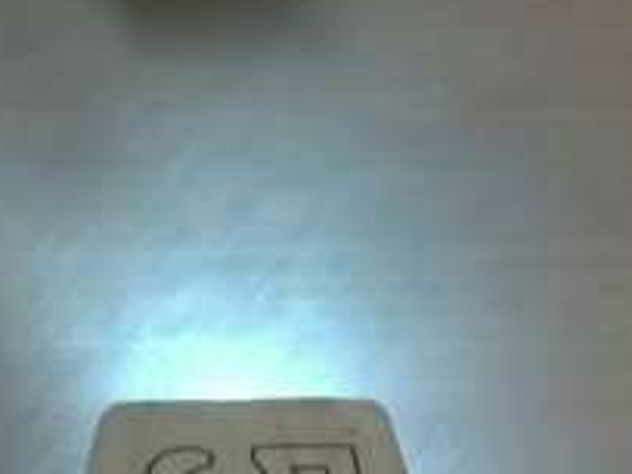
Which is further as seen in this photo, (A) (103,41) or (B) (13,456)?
(B) (13,456)

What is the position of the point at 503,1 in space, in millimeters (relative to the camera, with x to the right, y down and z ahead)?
(30, -38, 163)

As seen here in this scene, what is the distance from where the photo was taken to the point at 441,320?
0.186 meters

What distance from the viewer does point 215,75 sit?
0.530 feet

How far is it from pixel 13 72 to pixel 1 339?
0.160ft

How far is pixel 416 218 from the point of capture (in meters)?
0.177

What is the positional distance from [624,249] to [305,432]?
10.6 cm

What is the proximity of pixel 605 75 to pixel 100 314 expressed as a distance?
0.095 meters

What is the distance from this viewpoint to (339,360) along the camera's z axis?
18.7cm

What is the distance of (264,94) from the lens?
0.164m

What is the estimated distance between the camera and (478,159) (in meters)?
0.174

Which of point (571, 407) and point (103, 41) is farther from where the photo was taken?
point (571, 407)

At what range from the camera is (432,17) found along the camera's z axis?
162 mm

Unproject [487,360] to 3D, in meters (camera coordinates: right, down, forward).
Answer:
(0.031, 0.023, 0.191)

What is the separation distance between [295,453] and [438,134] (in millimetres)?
89

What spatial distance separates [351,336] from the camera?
0.185 meters

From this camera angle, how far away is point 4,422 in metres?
0.183

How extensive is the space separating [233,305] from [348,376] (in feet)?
0.086

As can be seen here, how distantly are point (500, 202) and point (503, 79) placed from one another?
0.022 metres

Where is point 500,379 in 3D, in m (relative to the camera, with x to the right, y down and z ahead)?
(0.034, 0.026, 0.193)

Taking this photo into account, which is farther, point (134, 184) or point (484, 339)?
point (484, 339)
